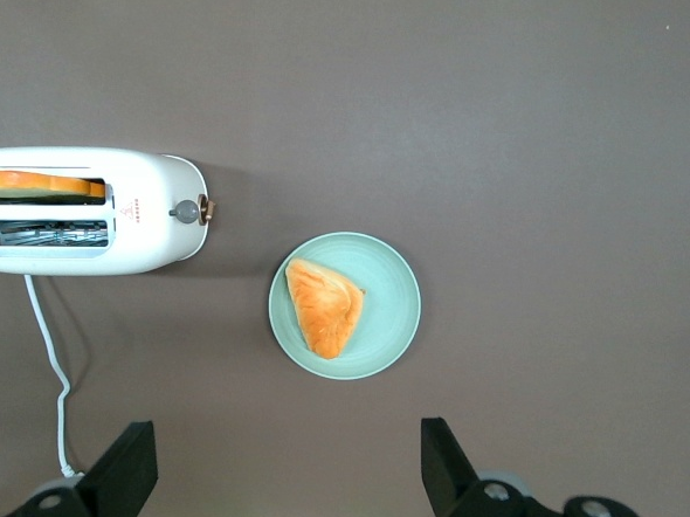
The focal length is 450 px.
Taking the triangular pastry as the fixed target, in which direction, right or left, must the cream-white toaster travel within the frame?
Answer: right
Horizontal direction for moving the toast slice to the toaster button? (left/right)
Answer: right
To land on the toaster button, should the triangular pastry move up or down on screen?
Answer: up
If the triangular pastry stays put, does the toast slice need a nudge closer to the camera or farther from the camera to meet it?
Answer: farther
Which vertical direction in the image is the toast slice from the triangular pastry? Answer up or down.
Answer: up
